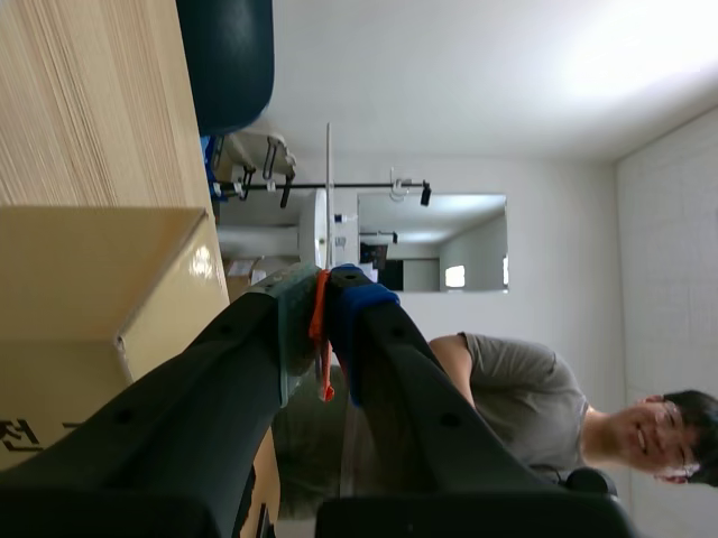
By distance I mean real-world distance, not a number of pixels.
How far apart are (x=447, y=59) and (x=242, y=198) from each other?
141.1 centimetres

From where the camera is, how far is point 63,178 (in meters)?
0.27

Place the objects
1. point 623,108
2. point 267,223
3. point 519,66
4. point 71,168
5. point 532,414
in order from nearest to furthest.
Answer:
point 71,168
point 532,414
point 519,66
point 623,108
point 267,223

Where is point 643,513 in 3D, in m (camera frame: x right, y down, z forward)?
(1.541, 1.375, 2.399)

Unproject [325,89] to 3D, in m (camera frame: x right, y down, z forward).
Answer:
(-0.169, -0.755, 1.859)

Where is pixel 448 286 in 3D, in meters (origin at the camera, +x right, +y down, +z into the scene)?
(0.572, 0.138, 3.050)

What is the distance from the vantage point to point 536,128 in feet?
7.15

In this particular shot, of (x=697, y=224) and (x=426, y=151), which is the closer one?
(x=697, y=224)

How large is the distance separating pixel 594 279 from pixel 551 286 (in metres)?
0.25

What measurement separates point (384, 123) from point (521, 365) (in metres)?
1.55

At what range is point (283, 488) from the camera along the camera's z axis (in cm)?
102.3

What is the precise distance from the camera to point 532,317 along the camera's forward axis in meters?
2.58

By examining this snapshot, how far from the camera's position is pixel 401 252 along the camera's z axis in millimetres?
3177

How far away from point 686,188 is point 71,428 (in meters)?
2.56

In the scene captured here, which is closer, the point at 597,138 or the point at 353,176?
the point at 597,138

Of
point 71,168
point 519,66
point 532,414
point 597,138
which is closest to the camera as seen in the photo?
point 71,168

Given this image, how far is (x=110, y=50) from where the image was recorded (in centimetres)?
32.4

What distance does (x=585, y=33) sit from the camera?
1458 mm

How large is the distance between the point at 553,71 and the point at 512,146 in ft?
2.41

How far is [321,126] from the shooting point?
86.71 inches

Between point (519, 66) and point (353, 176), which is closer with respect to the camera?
point (519, 66)

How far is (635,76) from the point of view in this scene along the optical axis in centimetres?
170.7

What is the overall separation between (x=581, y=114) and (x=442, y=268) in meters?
1.38
